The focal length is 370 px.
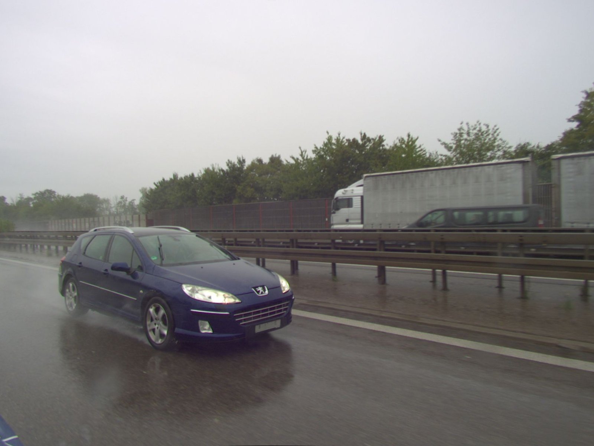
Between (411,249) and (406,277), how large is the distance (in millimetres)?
744

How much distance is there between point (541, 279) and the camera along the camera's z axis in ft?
21.6

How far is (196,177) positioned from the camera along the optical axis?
48100 millimetres

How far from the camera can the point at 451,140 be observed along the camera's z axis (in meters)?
30.3

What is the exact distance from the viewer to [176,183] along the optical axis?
45.9m

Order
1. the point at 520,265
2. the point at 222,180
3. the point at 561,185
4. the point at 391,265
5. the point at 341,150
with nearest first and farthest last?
the point at 520,265
the point at 391,265
the point at 561,185
the point at 341,150
the point at 222,180

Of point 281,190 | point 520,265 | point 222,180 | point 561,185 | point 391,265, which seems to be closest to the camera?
point 520,265

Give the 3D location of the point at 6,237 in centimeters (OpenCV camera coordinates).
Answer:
(-2370, 116, 2875)

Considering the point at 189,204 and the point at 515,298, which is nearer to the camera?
the point at 515,298

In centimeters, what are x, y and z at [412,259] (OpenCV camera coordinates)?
(237, 73, 783)

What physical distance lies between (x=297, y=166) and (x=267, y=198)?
6131 millimetres

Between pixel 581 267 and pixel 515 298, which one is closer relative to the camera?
pixel 581 267

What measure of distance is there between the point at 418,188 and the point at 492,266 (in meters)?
12.9

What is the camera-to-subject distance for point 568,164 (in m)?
15.7

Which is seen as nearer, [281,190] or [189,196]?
[281,190]

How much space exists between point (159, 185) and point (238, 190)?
17422 millimetres

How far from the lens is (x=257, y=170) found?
43.7 metres

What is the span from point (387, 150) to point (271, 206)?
12.0 metres

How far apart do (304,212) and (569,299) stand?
28037mm

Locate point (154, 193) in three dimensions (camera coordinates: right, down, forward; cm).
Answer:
(-2065, -416, 5236)

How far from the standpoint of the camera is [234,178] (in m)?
42.1

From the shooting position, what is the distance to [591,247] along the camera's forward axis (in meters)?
6.93

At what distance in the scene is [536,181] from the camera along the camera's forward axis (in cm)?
1636
